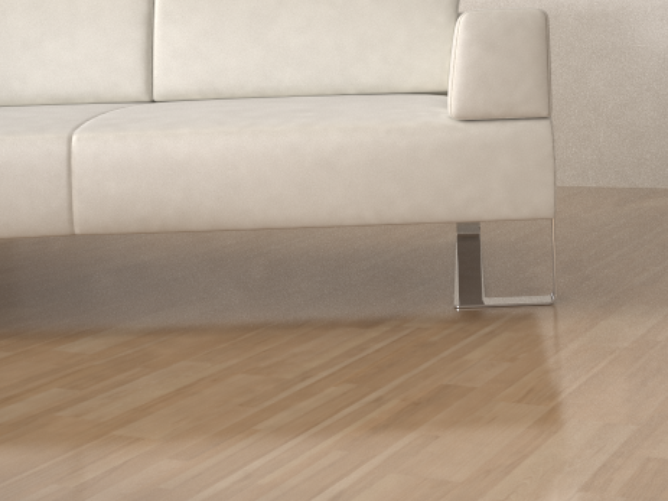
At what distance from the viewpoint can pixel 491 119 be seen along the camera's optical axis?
7.63 feet

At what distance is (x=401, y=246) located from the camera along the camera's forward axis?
10.6 feet

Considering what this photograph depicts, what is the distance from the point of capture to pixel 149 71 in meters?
2.96

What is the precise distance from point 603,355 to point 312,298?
0.76 meters

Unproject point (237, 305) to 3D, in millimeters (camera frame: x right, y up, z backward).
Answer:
(-191, -105, -2655)

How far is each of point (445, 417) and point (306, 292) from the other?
929 mm

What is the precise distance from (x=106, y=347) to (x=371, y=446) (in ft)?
2.55

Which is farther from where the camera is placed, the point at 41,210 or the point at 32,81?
the point at 32,81

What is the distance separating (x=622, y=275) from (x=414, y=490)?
1.27 meters

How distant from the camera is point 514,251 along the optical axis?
3.06 m

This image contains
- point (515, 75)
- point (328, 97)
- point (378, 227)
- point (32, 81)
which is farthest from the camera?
point (378, 227)

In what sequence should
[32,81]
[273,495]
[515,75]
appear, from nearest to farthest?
1. [273,495]
2. [515,75]
3. [32,81]

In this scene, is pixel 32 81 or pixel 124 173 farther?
pixel 32 81

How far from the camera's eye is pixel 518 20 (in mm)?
2259

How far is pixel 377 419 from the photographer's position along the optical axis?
1864mm

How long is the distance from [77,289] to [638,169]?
6.30 ft

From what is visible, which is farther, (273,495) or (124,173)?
(124,173)

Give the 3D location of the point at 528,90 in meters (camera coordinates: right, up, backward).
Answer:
(0.35, 0.29, -2.28)

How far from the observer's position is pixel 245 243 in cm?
339

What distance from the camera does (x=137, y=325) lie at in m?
2.53

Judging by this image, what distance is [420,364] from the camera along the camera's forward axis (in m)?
2.13

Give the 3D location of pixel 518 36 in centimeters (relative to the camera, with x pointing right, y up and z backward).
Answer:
(33, 38, -226)

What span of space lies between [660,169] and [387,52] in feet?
4.73
